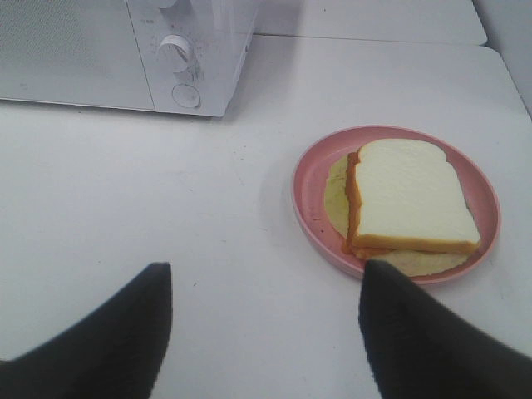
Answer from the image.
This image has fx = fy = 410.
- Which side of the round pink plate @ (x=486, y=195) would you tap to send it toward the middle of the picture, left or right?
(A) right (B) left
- A
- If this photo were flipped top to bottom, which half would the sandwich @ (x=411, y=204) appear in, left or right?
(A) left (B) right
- B
